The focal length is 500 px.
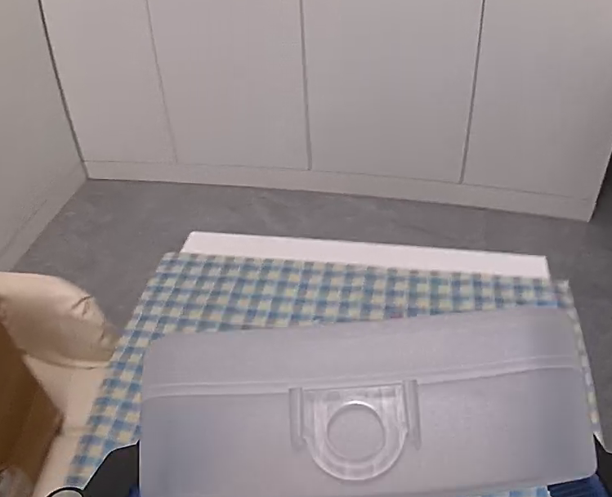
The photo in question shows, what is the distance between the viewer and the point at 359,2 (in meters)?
1.180

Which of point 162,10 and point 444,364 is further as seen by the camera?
point 162,10

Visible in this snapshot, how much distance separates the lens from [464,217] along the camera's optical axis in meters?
1.472

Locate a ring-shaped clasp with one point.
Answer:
(364, 405)

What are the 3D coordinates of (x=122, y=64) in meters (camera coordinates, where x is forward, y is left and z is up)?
(1.452, 0.588, 0.579)

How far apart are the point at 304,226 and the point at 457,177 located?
1.565 feet

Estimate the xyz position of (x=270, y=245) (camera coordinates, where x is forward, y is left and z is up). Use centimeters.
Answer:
(74.3, 5.2, 0.4)

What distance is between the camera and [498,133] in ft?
4.343

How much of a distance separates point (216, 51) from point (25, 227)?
843 mm

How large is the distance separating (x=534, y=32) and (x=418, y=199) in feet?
2.070

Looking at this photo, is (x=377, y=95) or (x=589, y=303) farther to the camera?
(x=377, y=95)

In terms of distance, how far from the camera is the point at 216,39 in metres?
1.337

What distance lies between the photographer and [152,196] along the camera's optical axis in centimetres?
167.7

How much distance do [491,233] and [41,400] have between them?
1247mm

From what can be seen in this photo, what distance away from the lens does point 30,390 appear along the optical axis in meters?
0.522

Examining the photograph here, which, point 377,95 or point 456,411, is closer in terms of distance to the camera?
point 456,411

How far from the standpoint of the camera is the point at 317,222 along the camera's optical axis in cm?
149.6

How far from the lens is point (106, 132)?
1.649 m
